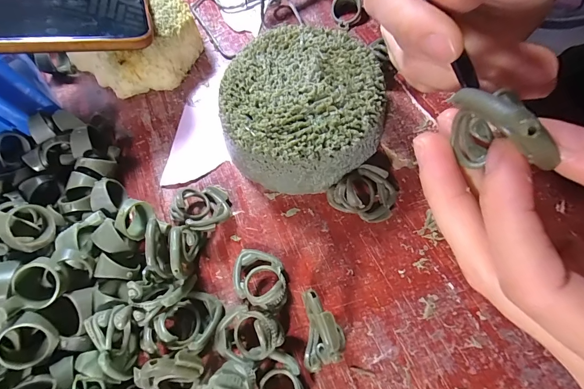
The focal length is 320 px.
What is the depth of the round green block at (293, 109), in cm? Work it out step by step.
Opposite edges: (301, 24), (301, 195)
True size ~ 11.2 cm
Size in pixels = 195 - 24 = 171 px
Depth = focal length * true size / size in pixels = 320 * 11.2 / 171 = 21.0 cm
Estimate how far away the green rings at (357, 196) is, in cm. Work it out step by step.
Opposite edges: (326, 193), (397, 193)
True size ~ 4.4 cm
Size in pixels = 397 - 326 = 71 px
Depth = focal length * true size / size in pixels = 320 * 4.4 / 71 = 19.8 cm
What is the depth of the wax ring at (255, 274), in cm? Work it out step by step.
Opposite edges: (261, 250), (261, 309)
True size ~ 3.4 cm
Size in pixels = 309 - 250 = 59 px
Depth = focal length * true size / size in pixels = 320 * 3.4 / 59 = 18.4 cm
